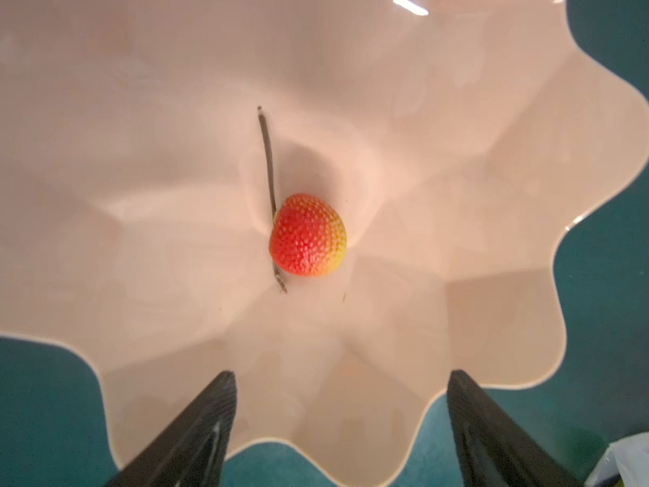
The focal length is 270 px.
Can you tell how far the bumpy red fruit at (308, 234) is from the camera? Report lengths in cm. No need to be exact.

About 14 cm.

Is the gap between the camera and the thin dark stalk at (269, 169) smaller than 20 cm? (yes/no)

Yes.

